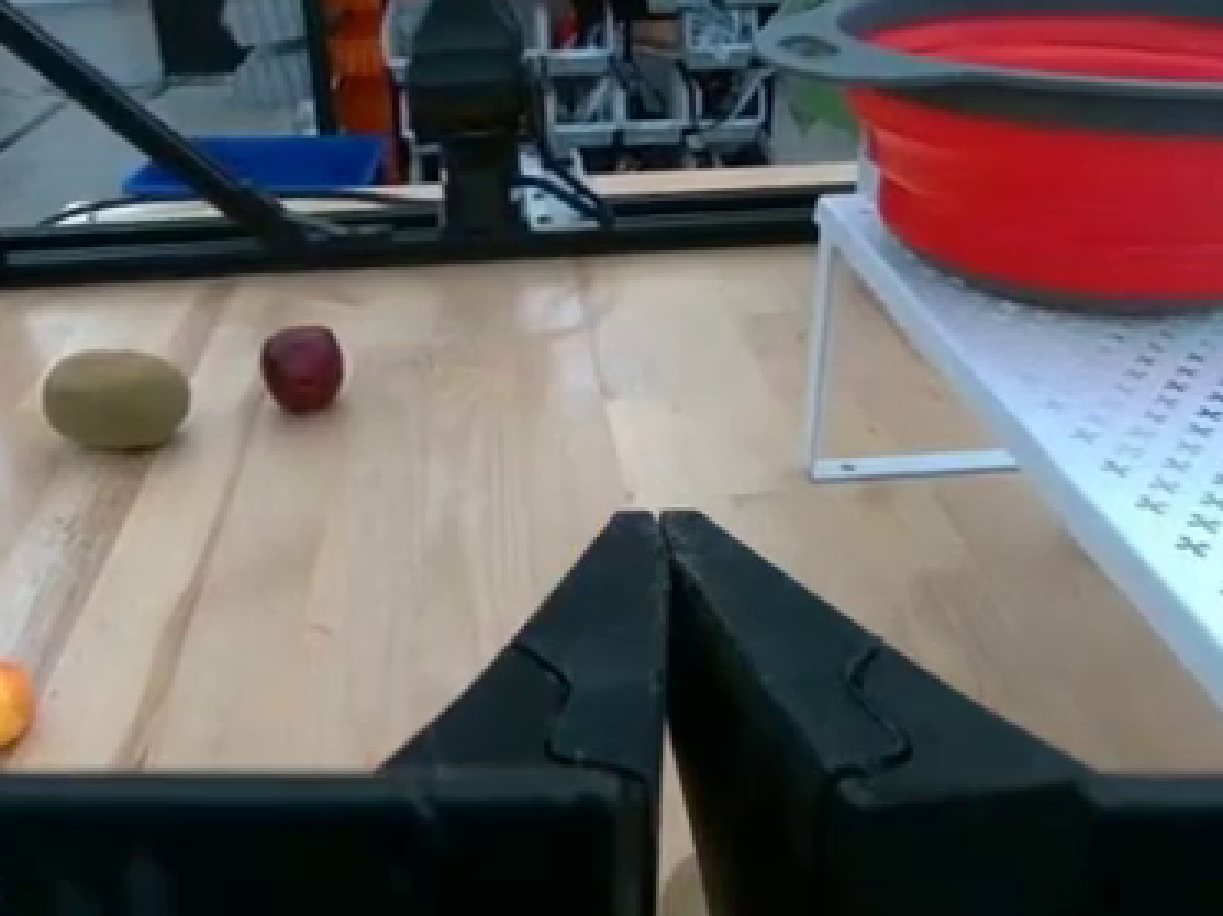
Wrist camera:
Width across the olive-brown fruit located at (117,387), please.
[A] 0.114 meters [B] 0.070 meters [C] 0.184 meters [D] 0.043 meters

[B] 0.070 meters

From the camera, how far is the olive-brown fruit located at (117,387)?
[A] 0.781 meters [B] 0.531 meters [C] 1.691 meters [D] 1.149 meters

[B] 0.531 meters

